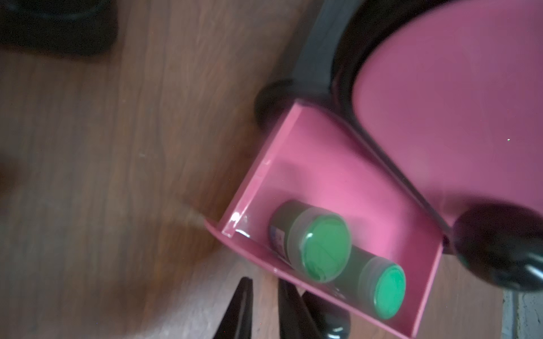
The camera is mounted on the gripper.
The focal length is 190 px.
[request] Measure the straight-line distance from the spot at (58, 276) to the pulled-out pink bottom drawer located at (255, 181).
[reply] 0.091 m.
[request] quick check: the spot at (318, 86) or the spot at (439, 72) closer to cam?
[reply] The spot at (439, 72).
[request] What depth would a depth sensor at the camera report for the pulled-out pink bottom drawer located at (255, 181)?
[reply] 0.086 m.
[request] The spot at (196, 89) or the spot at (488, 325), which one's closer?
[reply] The spot at (196, 89).
